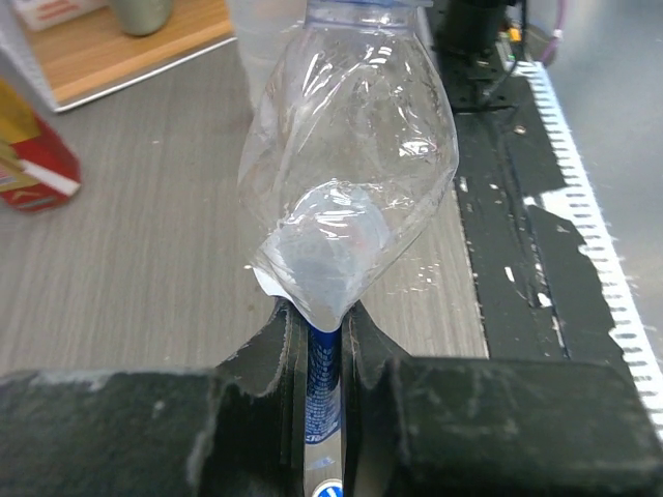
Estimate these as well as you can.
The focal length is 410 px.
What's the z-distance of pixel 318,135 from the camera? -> 0.097 meters
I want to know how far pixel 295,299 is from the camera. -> 0.101 meters
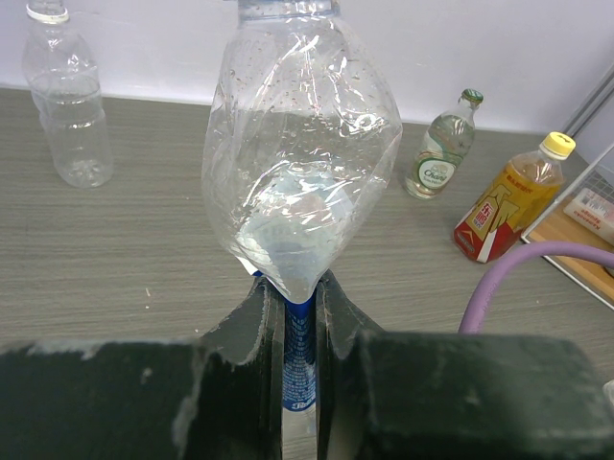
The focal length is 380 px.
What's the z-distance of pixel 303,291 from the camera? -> 0.105 meters
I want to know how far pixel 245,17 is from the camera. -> 0.096 meters
